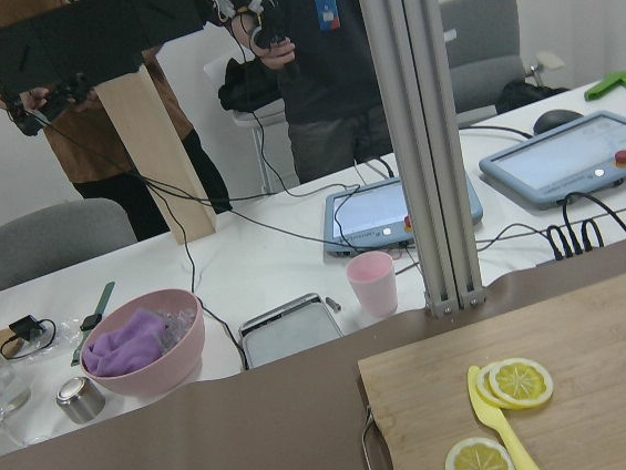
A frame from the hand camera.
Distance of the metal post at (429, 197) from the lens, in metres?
0.533 m.
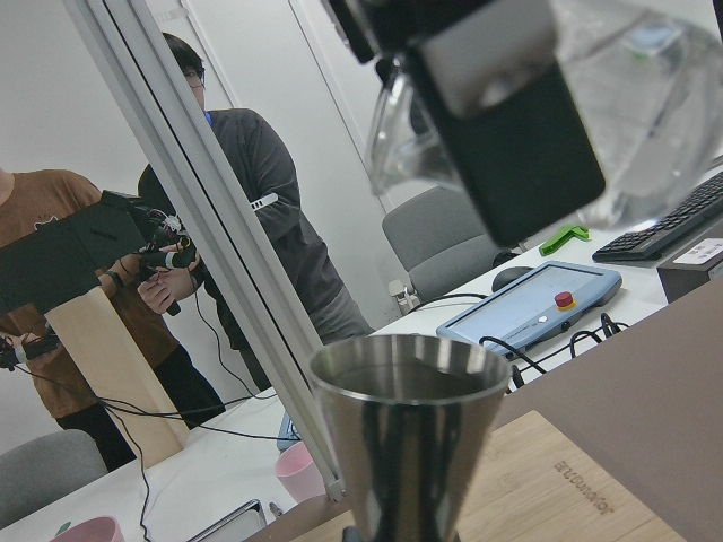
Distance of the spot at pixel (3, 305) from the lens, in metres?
1.035 m.
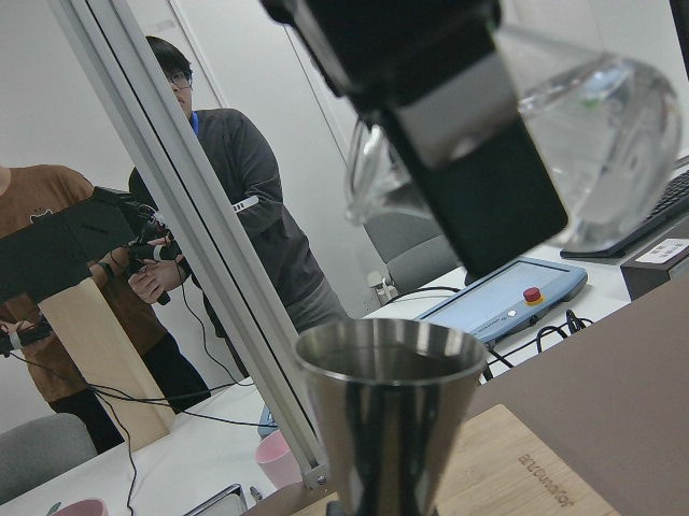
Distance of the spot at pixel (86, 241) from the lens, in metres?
1.049 m.
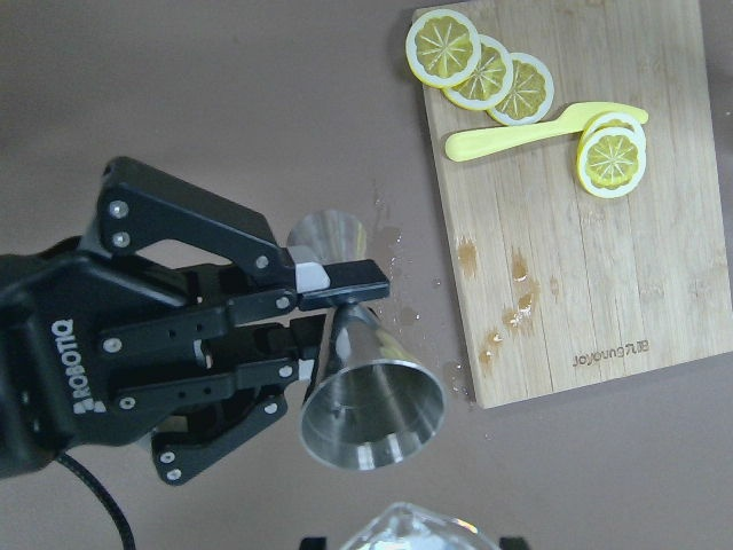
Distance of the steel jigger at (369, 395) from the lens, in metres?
0.191 m.
